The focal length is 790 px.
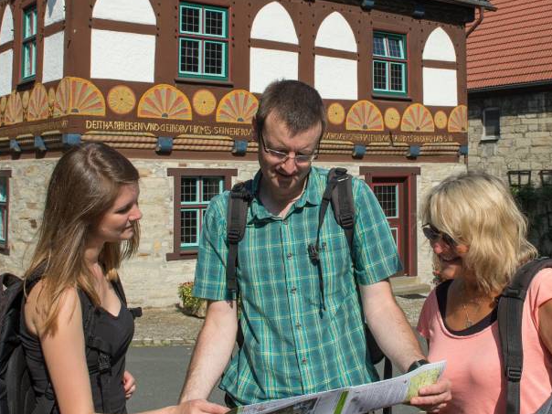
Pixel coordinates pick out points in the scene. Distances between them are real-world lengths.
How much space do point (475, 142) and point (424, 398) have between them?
78.4 feet

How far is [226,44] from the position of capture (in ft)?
48.1

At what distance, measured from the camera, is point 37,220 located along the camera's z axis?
14547 mm

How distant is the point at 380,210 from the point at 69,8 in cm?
1159

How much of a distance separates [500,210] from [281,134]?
77 centimetres

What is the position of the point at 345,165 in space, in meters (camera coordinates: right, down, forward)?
(1.44, -0.84, 16.13)

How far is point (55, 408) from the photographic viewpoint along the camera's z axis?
2.40m

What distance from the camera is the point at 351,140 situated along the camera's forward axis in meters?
16.2

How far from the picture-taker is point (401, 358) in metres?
2.66

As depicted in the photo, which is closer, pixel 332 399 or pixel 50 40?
pixel 332 399

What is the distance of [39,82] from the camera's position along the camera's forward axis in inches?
567

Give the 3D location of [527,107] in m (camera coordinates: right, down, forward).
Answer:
(7.75, -3.07, 23.78)

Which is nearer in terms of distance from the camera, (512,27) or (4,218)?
(4,218)

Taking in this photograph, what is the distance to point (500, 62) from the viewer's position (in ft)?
81.3

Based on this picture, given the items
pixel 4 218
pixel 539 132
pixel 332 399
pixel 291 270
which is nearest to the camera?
pixel 332 399

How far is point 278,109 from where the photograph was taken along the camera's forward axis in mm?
2621

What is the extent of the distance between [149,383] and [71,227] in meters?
6.30

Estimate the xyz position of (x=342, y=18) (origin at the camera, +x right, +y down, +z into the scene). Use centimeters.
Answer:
(135, -382, 1599)

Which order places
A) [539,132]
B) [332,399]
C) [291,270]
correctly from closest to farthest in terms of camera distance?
1. [332,399]
2. [291,270]
3. [539,132]

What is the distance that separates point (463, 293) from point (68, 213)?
1.34m

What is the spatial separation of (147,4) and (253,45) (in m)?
2.17

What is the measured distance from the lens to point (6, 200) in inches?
645

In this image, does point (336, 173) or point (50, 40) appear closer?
point (336, 173)
